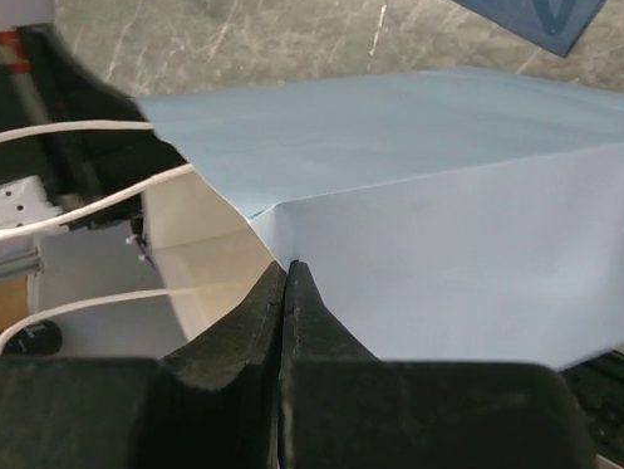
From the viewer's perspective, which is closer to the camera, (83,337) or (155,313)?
(155,313)

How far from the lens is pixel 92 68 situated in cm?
67.4

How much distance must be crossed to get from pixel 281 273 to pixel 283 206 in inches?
0.96

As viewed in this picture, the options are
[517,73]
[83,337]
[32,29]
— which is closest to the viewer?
[32,29]

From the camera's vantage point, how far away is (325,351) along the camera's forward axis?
83mm

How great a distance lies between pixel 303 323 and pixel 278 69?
46.4cm

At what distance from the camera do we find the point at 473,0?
0.401m

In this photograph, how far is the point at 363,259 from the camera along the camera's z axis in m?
0.169

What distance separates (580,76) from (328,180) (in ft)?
1.013

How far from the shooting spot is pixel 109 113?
0.918 feet

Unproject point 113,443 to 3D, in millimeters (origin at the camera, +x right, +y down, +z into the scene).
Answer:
(-12, 13, 31)

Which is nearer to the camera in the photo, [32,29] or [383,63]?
[32,29]

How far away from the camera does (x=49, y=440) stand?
0.031 metres

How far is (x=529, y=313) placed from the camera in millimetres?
219

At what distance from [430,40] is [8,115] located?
337 mm

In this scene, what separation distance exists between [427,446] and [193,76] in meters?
0.605

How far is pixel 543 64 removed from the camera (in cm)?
38.9

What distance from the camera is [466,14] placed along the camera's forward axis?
40.9 centimetres

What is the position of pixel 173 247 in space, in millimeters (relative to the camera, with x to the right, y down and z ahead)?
(-86, 8, 305)

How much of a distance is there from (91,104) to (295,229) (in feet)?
0.600

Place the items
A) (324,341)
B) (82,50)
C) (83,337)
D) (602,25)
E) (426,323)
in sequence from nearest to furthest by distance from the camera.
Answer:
(324,341) → (426,323) → (602,25) → (82,50) → (83,337)

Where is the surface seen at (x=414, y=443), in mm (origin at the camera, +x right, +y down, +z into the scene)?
(6, 13, 31)

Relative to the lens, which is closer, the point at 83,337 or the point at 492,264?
the point at 492,264
